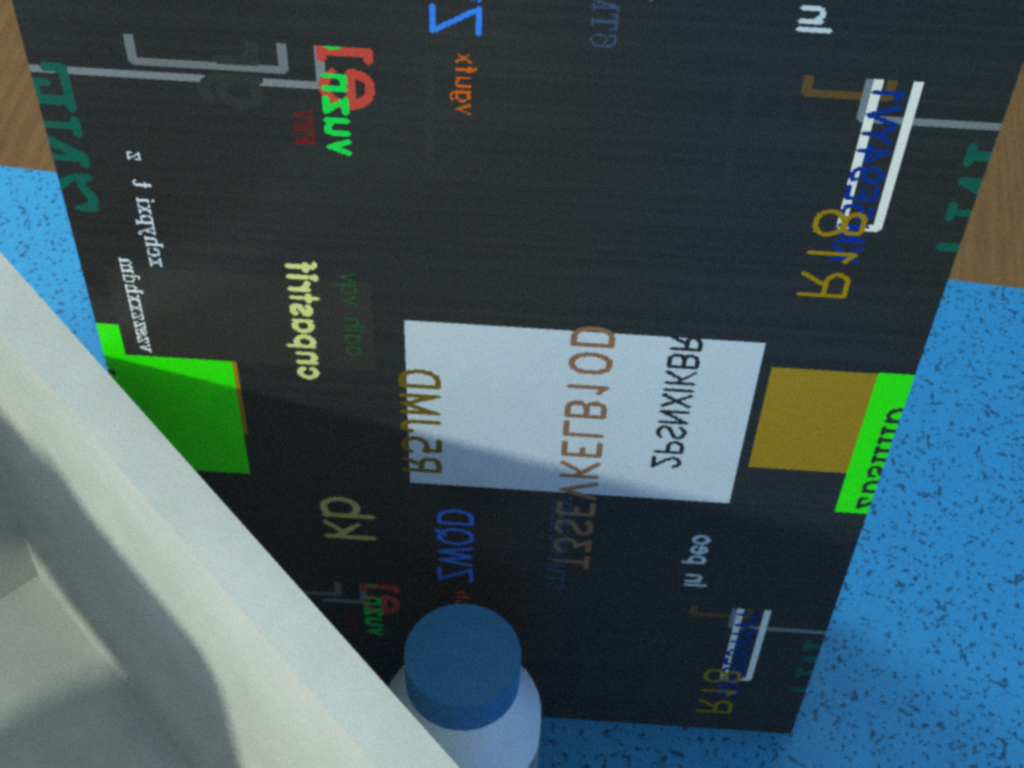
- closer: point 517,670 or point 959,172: Point 959,172
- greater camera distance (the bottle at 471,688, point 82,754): Point 82,754
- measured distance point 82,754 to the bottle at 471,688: 15.6 centimeters
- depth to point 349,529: 44.5 centimeters
